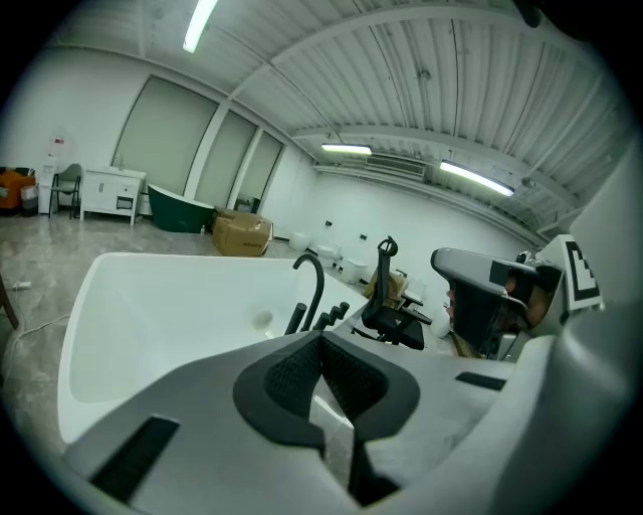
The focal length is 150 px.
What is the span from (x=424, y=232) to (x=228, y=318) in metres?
3.806

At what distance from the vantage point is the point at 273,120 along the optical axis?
2717 millimetres

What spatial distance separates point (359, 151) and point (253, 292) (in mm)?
3135

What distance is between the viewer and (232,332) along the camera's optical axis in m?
0.899

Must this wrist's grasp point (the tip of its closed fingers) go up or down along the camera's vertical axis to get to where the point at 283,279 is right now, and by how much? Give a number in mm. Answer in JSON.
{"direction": "down", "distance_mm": 130}

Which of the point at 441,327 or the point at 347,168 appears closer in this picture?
the point at 441,327

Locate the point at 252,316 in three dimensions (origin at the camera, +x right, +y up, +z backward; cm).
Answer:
(-51.3, -43.9, -104.0)

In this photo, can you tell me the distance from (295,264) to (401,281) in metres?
2.691

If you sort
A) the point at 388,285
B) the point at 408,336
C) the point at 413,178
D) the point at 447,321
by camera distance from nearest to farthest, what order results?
1. the point at 408,336
2. the point at 388,285
3. the point at 447,321
4. the point at 413,178

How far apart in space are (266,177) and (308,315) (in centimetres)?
423.3

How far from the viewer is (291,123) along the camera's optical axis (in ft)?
9.526

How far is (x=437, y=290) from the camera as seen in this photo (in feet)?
9.295

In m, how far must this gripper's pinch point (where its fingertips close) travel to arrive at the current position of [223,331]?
1.098

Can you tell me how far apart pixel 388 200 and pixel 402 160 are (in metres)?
1.084

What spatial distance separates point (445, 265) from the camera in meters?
0.121

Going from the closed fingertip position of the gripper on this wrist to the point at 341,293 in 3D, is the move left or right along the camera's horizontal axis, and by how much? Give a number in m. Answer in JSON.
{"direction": "right", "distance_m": 0.157}

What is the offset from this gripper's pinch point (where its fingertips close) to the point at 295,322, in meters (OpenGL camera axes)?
(-0.074, -0.115, -0.266)

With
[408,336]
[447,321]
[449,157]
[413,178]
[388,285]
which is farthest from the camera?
[413,178]

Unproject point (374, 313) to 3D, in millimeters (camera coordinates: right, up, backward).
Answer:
(440, -463, -1186)

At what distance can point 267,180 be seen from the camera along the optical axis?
375.1 centimetres

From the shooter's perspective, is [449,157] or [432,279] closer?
[449,157]

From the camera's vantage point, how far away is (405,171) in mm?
2701

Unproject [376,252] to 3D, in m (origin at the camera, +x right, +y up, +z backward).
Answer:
(1.363, 0.119, -3.649)

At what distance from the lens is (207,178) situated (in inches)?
101.62

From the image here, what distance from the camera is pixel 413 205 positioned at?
319.3 centimetres

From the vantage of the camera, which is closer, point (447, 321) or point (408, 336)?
point (408, 336)

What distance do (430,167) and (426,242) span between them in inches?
64.38
